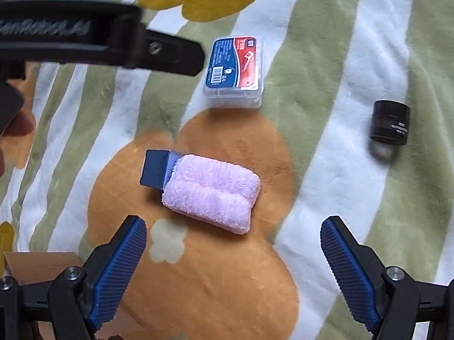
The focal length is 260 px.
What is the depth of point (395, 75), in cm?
19.7
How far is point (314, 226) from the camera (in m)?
0.19
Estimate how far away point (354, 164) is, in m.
0.19
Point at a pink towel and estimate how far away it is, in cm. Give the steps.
Pixel: (213, 191)
Endpoints: (202, 220), (223, 161)
Size in the image = √((223 − 202)² + (220 − 161)²) = 63 px
True size ≈ 5.0 cm
Distance from the camera = focal length × true size / size in the image = 260 × 5.0 / 63 = 20.6 cm
